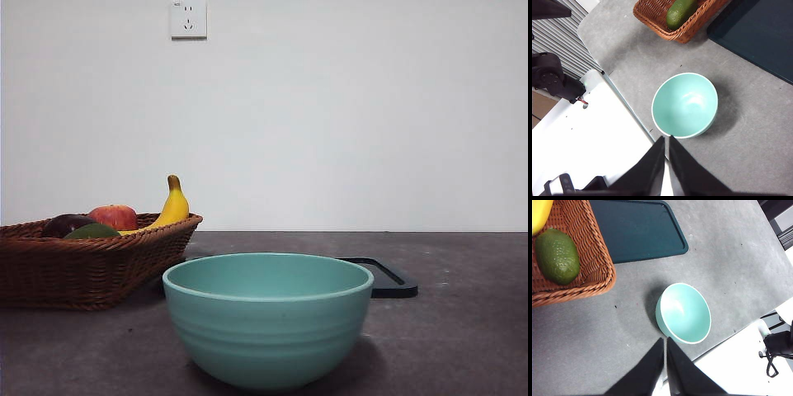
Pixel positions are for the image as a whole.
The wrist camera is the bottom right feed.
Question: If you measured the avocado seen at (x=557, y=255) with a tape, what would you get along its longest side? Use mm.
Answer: 84

